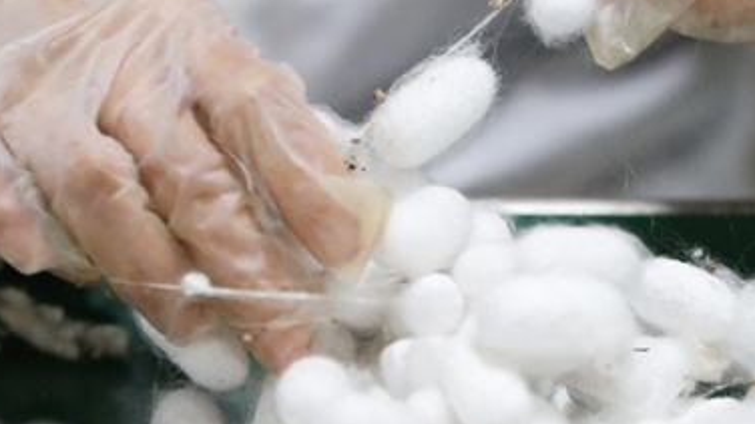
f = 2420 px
Prompt: Which is farther away in this picture, the white cocoon near 553,322 or the spot at 683,171?
Response: spot at 683,171

Prompt: So how far away from us is the stained cocoon near 432,109 in this picture? [centimeters] Leave out the unit.
Response: 55.5

Prompt: Who's farther from the camera here, the spot at 553,300 or the spot at 117,398?
Response: spot at 117,398

Prompt: How far is the transparent plastic glove near 113,131 from me, looking through this camera? [centimeters] Leave out the unit.
Response: 56.9

Prompt: At what distance from the camera does the spot at 488,376 appear? [centimeters] Leave out the unit.
Response: 51.2

